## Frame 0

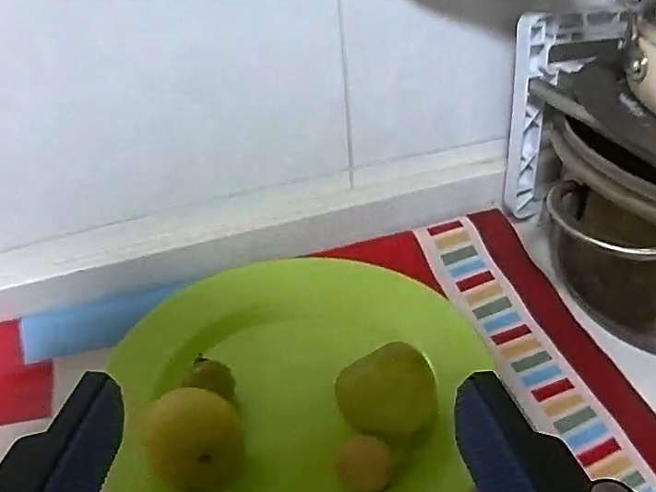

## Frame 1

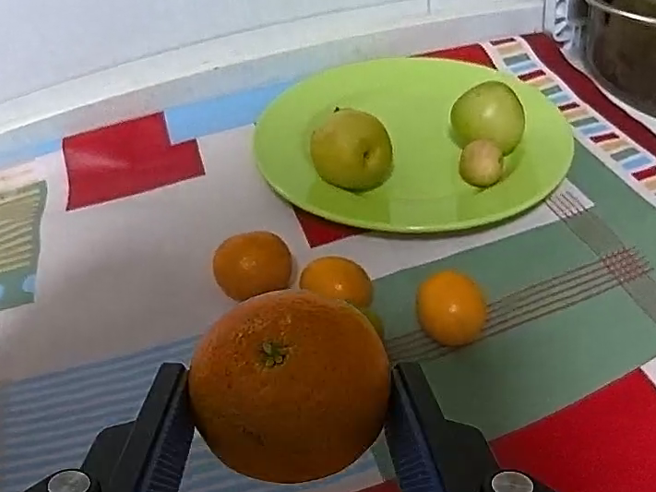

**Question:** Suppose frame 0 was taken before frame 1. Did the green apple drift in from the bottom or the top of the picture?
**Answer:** the bottom

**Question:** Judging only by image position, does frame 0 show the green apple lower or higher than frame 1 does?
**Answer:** lower

